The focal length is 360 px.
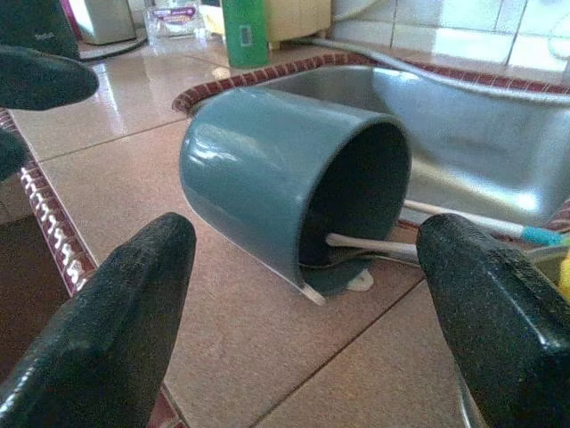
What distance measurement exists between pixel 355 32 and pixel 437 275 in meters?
0.654

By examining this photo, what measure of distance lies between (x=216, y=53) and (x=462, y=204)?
45.0cm

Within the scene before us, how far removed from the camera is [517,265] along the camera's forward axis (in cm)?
6.9

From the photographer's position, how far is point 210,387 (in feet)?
0.449

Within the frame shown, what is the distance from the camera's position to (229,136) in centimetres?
15.2

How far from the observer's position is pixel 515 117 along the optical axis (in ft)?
1.366

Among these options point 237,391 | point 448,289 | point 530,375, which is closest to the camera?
point 530,375

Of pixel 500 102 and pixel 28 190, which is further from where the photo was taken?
pixel 500 102

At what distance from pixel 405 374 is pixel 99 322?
118mm

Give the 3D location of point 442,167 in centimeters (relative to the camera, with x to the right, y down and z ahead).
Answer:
(22.7, -6.2, 51.8)

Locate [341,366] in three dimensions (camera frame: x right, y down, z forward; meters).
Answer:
(0.022, 0.061, 0.140)

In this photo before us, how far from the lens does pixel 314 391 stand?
0.133m

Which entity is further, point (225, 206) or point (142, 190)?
point (142, 190)

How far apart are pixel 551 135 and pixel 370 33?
13.89 inches

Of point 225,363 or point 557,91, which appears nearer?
point 225,363

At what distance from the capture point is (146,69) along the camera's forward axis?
0.538 meters

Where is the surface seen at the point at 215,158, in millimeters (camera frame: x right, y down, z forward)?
(-30, -22, 154)

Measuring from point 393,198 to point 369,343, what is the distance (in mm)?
79

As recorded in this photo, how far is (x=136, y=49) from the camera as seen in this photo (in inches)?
26.32

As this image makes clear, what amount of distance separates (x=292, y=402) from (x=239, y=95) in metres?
0.135

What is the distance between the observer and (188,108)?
0.423 meters

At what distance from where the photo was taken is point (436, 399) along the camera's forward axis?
0.127 meters

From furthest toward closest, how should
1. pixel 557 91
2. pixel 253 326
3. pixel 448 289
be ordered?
pixel 557 91 → pixel 253 326 → pixel 448 289
